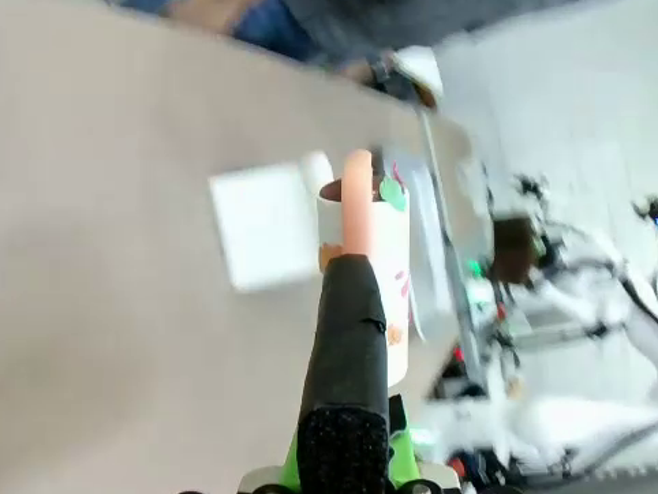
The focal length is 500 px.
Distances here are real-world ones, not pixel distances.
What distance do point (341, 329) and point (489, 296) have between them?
7.314 ft

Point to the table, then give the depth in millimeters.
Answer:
[52,213], 285 millimeters

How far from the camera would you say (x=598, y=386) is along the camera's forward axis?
3733 millimetres

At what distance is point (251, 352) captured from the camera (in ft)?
1.491

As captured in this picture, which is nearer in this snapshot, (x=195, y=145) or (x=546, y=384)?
(x=195, y=145)

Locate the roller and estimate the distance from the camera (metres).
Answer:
(356, 208), 0.182 metres

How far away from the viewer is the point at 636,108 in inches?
134.62

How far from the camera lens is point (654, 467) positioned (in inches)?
138.21

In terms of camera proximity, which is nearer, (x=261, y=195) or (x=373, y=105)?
(x=261, y=195)

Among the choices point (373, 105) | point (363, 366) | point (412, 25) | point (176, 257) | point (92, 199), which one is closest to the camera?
point (363, 366)

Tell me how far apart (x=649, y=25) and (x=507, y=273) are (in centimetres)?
376.3

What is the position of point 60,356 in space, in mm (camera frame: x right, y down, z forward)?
(-168, 67, 273)

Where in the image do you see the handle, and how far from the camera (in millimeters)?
(346,365), 110 millimeters

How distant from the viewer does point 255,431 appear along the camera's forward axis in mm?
437

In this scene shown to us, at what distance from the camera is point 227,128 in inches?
18.81

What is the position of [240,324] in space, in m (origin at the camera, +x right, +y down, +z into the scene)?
(-0.081, 0.071, 0.448)

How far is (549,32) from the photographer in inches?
144.58

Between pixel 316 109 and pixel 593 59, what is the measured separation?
152.99 inches

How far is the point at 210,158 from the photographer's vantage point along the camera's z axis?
447 millimetres

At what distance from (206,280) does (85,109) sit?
0.575 feet
